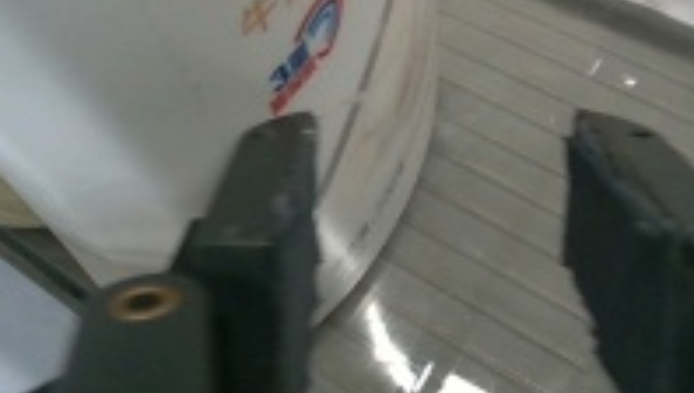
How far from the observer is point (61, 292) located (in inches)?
7.12

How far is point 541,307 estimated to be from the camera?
0.176 meters

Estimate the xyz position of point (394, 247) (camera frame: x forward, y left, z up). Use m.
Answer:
(0.186, -0.012, -0.012)

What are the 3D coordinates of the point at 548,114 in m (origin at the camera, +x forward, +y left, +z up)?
(0.197, -0.053, 0.022)

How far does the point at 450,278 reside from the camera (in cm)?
18.1

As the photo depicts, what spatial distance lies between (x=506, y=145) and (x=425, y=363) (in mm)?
59

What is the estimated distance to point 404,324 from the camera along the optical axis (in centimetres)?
17.8

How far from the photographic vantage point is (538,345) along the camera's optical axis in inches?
6.80

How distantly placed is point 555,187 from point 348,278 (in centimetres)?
5.7

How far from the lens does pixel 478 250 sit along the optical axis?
184 millimetres

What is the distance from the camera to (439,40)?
0.210m

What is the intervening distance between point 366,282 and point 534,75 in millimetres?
72

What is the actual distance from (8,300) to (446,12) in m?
0.137

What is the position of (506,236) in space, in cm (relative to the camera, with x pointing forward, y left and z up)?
(18.4, -3.9, -0.9)

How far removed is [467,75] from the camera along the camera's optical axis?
20.4cm

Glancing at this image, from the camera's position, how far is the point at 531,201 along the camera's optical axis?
0.187 meters
